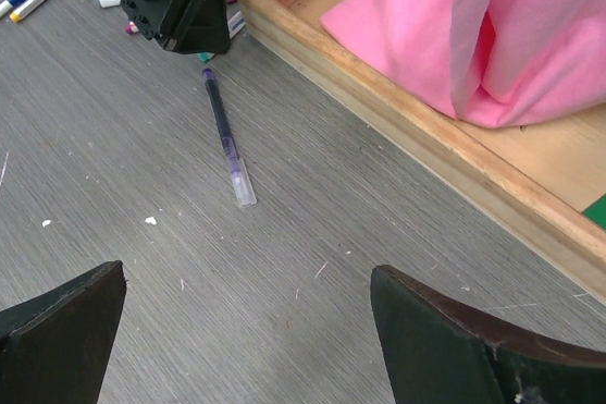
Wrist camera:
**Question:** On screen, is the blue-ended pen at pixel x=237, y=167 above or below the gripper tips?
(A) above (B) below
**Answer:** A

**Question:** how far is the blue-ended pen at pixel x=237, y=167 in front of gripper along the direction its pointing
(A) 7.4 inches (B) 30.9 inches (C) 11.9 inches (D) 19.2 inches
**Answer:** A

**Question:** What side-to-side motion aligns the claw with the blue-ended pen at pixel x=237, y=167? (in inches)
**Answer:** 0.4 inches to the left

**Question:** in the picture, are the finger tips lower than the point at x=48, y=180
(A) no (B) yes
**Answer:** B

